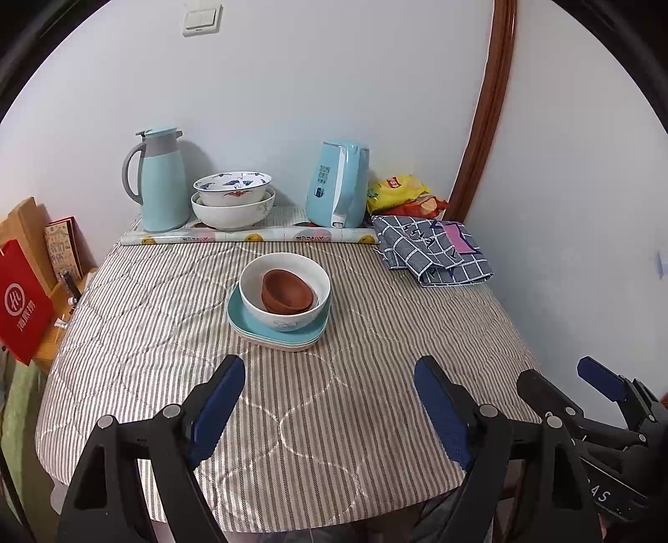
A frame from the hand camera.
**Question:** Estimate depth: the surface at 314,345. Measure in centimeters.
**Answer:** Maybe 36.0 centimeters.

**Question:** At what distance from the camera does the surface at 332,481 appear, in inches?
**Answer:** It's roughly 8.8 inches from the lens.

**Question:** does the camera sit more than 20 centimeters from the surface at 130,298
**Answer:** yes

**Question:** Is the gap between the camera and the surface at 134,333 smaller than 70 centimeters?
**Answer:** yes

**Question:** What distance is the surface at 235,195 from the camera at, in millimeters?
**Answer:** Somewhere near 460 millimeters.

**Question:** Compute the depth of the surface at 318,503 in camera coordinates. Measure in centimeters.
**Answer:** 20.2 centimeters, roughly.

